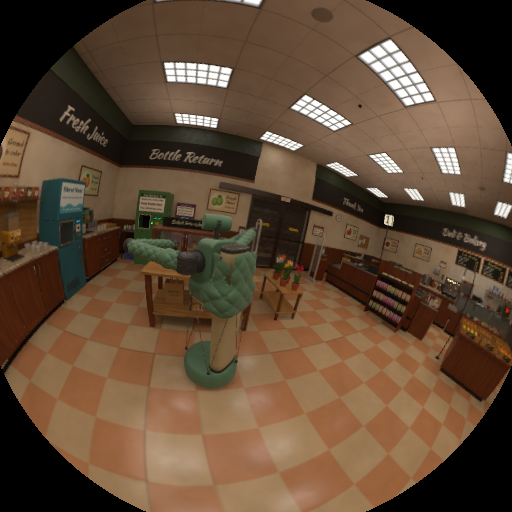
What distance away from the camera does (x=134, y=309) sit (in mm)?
1955

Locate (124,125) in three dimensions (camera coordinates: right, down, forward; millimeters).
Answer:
(-3529, -3503, 2507)

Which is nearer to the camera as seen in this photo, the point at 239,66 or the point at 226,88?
the point at 239,66

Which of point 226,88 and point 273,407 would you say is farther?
point 226,88

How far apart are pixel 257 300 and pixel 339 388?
219.0 centimetres

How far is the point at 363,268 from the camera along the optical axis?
3810 mm

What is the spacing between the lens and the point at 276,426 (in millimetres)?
871

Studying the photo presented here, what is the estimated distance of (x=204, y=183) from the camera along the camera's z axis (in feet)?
13.862

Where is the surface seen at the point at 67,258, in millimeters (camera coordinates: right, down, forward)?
(-2908, 39, 1396)

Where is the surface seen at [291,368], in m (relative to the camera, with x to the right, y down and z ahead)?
(0.409, 1.297, 1.605)

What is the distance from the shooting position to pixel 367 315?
3.101 meters

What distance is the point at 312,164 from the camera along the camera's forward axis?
5.011 m

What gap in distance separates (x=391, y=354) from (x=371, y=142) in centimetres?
432.3

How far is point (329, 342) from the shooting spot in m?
2.141

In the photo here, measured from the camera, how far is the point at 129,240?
0.993m

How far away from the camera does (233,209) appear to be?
4668 millimetres

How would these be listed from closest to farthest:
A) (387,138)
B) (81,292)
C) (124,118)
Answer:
(81,292) < (387,138) < (124,118)

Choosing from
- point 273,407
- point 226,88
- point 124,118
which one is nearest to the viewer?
point 273,407

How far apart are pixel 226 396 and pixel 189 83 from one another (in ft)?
14.948

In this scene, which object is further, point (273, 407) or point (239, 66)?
point (239, 66)

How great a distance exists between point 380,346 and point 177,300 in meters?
3.314

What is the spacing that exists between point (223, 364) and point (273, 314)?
1.675 m

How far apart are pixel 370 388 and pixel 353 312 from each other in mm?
2190
